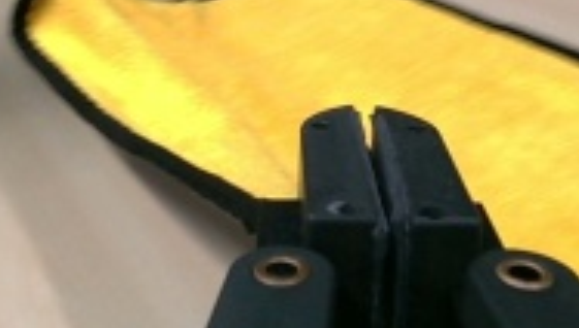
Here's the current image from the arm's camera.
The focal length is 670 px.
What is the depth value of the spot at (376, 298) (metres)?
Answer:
around 0.080 m
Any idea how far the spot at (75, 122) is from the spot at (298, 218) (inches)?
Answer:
around 13.7 in
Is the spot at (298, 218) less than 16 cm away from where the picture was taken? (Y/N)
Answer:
Y
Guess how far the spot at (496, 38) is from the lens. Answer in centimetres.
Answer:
around 38.7 cm
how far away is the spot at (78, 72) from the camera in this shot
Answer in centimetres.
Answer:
around 34.6 cm
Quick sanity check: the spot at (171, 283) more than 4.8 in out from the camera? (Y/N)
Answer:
Y
